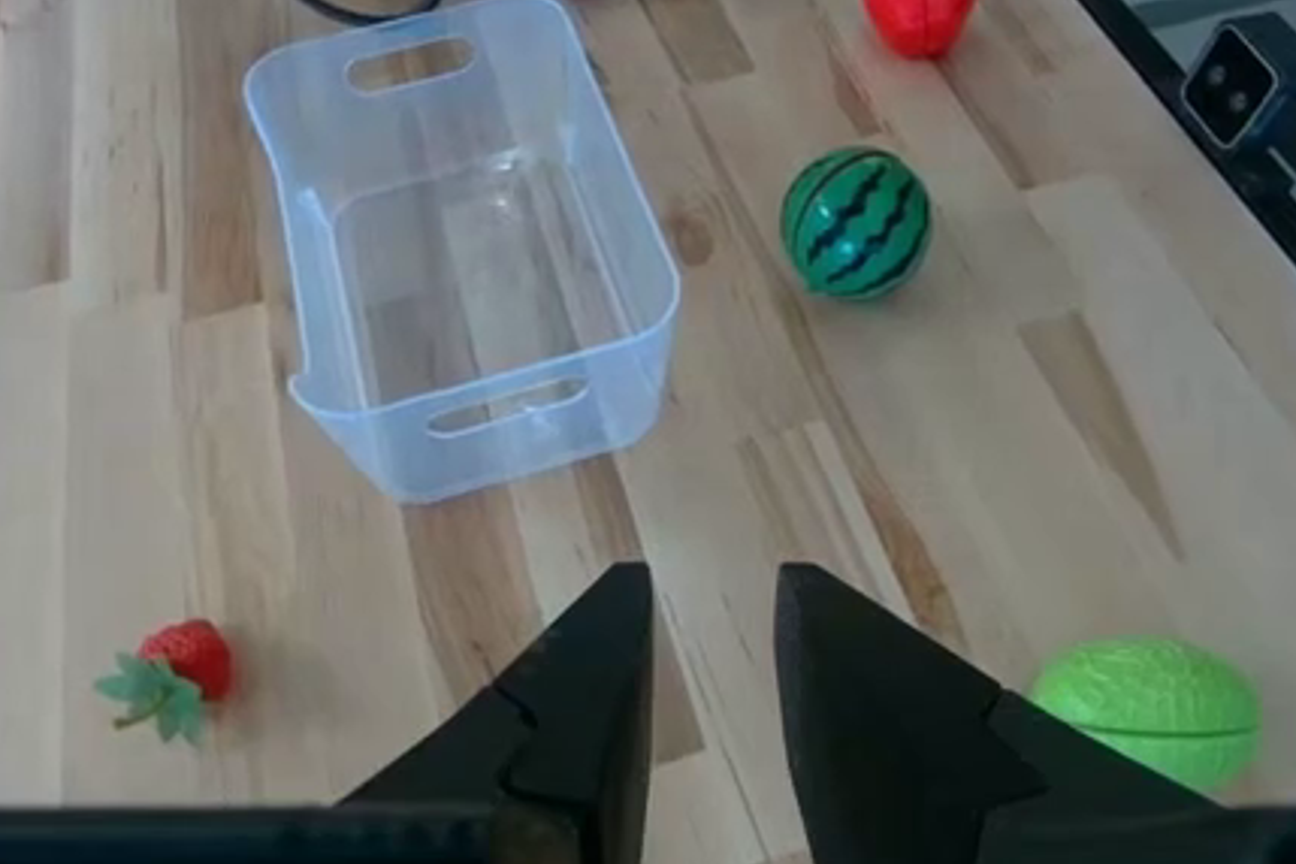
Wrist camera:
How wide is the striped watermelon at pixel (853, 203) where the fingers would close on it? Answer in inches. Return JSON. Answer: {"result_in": 2.4}
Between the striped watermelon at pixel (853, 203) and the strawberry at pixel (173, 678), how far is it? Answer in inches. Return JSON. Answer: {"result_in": 12.1}
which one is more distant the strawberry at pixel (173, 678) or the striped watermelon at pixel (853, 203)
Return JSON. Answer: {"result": "striped watermelon"}
